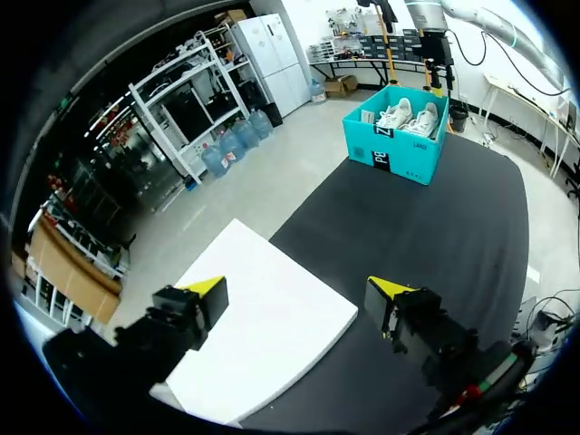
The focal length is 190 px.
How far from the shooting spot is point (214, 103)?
2255 millimetres

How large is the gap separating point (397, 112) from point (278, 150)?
188.3cm

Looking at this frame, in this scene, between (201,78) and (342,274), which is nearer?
(342,274)

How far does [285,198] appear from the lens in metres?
1.733

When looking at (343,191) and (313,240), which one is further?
(343,191)

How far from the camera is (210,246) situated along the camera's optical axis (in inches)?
14.98

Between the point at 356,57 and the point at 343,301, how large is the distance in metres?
3.176

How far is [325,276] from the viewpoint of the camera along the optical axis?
1.351 ft

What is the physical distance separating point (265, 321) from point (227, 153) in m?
2.498

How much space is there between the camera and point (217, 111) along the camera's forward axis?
232.9cm

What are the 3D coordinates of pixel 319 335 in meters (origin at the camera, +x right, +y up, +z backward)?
(0.034, -0.166, -0.218)

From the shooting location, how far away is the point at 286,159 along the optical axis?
2.119m

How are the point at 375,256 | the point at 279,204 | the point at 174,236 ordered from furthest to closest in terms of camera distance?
1. the point at 174,236
2. the point at 279,204
3. the point at 375,256

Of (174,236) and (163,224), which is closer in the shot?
(174,236)

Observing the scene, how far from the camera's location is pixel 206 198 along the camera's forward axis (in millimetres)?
2205

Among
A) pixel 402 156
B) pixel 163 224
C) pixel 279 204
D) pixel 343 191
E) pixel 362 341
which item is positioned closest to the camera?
pixel 362 341

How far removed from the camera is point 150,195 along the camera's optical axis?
101.70 inches

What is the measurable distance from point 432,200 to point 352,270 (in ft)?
0.978

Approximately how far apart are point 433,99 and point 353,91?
9.875 ft

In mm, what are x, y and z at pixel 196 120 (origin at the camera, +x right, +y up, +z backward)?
(-1299, 1217, -2073)

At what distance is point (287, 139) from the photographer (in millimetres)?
2400

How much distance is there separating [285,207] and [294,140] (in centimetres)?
109.0

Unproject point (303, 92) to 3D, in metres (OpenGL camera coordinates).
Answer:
(0.153, 2.117, -2.892)
